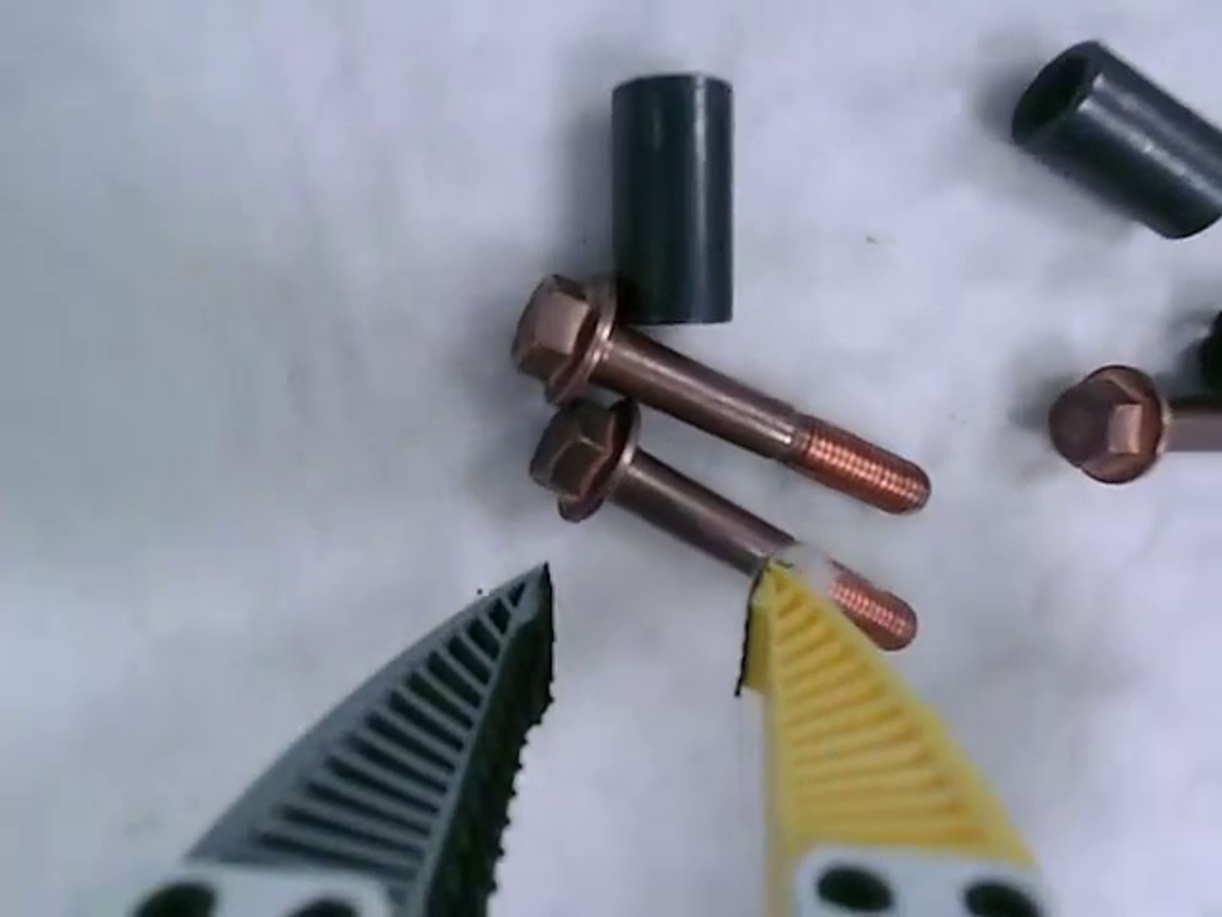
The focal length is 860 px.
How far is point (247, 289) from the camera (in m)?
0.131
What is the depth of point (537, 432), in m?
0.143
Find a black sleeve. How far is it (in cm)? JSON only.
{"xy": [671, 193], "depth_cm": 12.7}
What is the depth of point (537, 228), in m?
0.138
